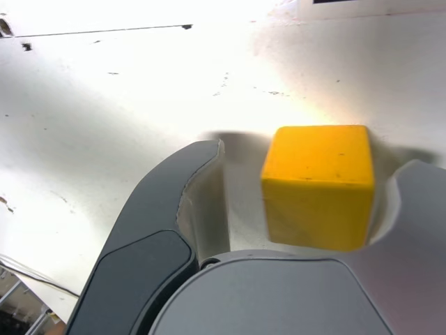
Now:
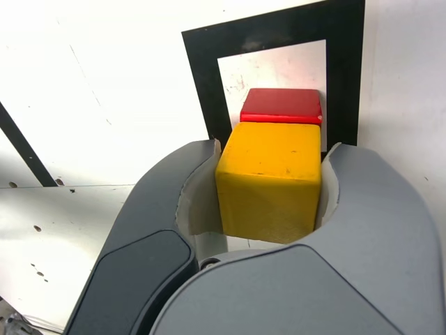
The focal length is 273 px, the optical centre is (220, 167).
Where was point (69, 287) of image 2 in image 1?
[39, 222]
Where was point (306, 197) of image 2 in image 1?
moved
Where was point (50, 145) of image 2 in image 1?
out of view
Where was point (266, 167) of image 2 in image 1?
moved
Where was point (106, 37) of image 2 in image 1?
out of view
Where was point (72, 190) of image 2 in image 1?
[28, 47]
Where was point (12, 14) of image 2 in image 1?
out of view
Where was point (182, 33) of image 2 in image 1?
out of view
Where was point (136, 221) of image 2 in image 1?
on the gripper
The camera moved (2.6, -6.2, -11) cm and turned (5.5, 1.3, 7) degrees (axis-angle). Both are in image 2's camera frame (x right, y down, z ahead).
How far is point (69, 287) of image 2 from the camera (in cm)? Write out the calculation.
Same point in image 1: (39, 222)
Lens distortion: small
Without the rotation = (39, 222) rotated by (-5.5, -1.3, -7) degrees = (35, 274)
Disparity in x = 35 - 69 = -34 px
Pixels from centre = 35 - 220 = -185 px
Depth = (focal length * move right - pixels from centre * move ahead) / disparity = (273 * 2.6 - (-185) * (-11)) / (-34) = (709.8 - 2035) / (-34) = -1325.2 / (-34) = 39.0 cm
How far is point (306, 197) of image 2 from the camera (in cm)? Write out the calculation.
Same point in image 1: it moved, so can't triangulate
Depth: about 10.2 cm
